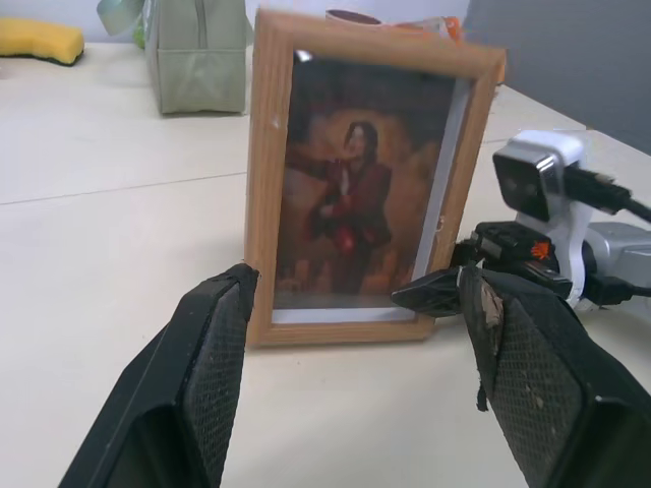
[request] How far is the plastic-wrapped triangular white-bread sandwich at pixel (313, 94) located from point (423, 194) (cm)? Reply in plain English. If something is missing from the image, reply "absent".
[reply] absent
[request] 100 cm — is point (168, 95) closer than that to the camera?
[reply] yes
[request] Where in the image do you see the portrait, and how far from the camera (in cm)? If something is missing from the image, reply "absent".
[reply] (351, 194), 23.1 cm
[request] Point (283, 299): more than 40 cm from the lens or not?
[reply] no
